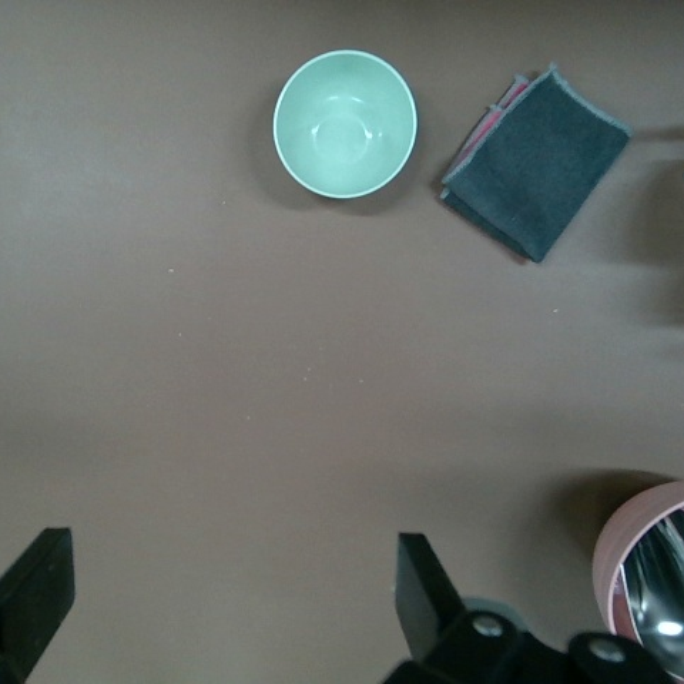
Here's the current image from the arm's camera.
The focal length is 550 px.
The distance from the fingertips to the pink bowl at (617, 552) is 441 mm.
